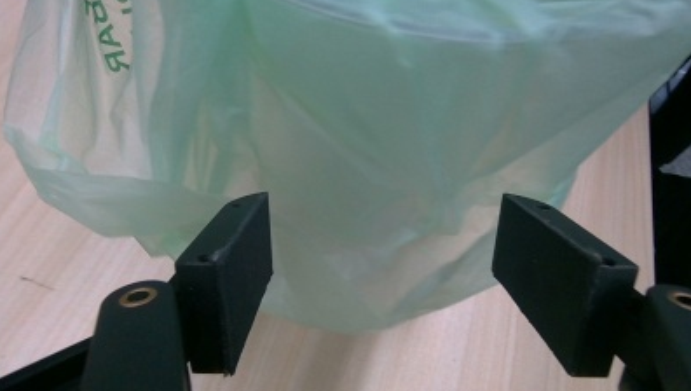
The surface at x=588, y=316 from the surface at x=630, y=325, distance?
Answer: 0.3 inches
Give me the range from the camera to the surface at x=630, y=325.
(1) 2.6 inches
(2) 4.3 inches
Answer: 1
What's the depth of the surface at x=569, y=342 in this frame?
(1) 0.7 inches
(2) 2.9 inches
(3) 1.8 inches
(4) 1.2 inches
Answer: 2
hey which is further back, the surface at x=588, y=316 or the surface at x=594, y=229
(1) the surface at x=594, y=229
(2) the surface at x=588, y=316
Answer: 1
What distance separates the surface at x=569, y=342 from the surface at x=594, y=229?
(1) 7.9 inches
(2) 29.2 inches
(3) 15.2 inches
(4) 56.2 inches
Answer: 1
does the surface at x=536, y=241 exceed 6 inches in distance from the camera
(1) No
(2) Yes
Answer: 1
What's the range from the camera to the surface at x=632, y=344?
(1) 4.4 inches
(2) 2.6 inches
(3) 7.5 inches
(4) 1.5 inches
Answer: 2
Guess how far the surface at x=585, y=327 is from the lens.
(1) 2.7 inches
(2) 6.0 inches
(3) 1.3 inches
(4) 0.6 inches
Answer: 1
